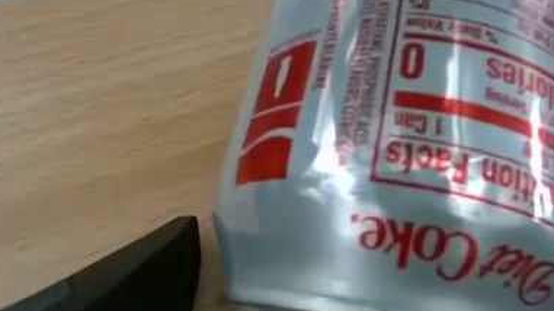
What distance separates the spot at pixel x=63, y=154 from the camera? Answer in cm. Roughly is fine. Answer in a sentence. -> Relative to the camera, the spot at pixel x=63, y=154 sits at a depth of 11 cm.
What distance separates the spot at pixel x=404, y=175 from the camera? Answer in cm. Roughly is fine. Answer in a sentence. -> The distance from the camera to the spot at pixel x=404, y=175 is 6 cm.
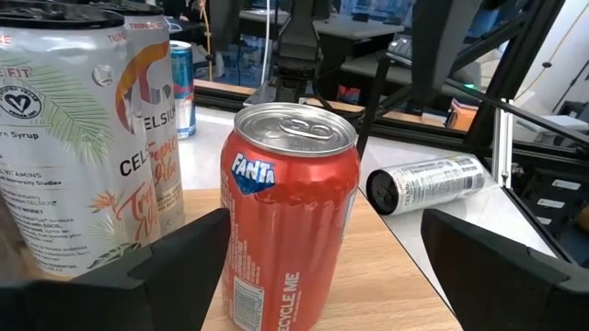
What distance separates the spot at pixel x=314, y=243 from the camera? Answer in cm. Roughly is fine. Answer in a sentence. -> Relative to the camera, the spot at pixel x=314, y=243 sits at a depth of 12 cm.
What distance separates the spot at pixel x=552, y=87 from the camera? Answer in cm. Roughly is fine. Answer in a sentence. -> The distance from the camera to the spot at pixel x=552, y=87 is 236 cm.
